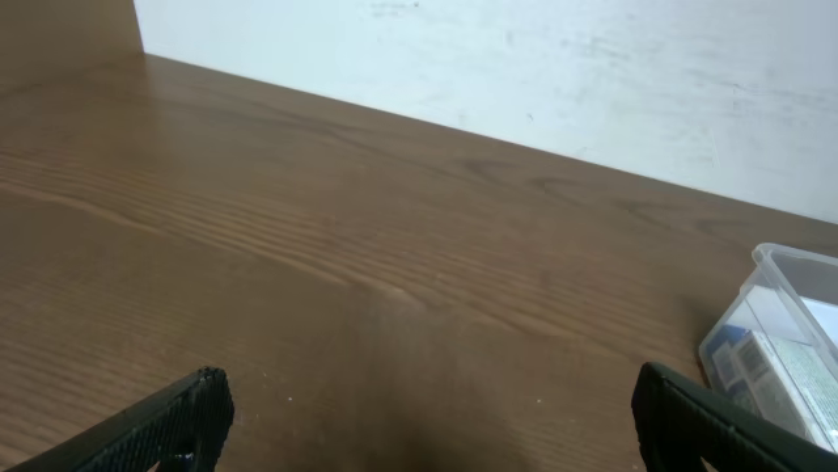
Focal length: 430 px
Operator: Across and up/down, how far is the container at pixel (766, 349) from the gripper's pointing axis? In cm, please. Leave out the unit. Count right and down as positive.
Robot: (22.3, 11.3)
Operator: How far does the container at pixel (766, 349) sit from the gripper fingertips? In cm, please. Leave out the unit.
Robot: 28.8
